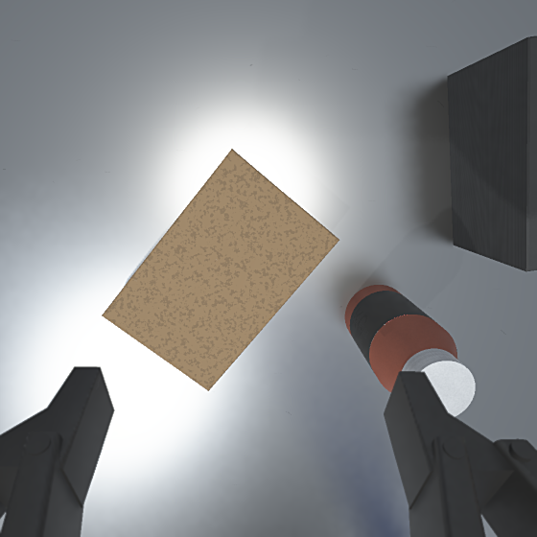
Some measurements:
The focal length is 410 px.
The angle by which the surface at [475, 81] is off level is 90°.
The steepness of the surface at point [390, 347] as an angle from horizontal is 66°.
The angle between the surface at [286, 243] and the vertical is 90°.
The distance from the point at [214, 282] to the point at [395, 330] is 0.106 m.
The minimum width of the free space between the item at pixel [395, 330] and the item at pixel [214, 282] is 0.041 m.
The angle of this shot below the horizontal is 76°.
